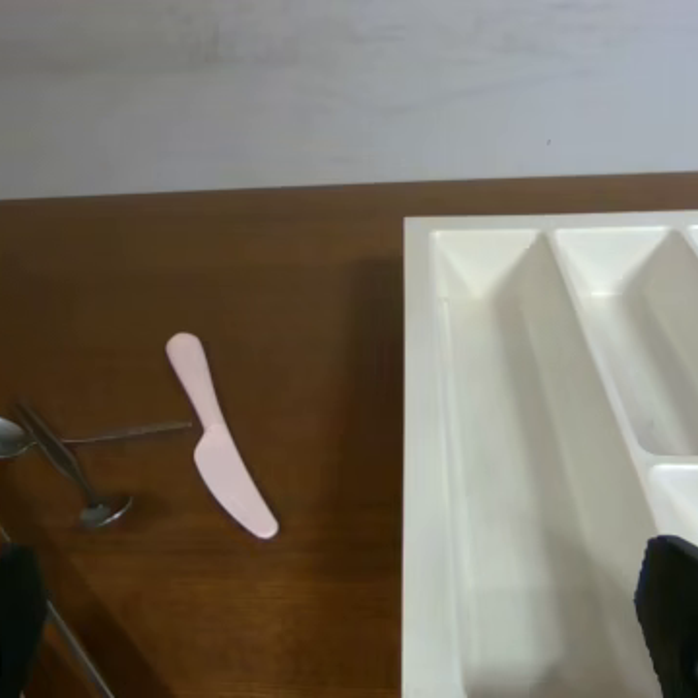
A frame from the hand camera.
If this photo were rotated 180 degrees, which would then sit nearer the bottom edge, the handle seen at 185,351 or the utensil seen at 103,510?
the handle

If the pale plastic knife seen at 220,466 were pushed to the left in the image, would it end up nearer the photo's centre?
no

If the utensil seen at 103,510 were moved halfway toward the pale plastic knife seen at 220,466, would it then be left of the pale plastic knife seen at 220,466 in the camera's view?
yes

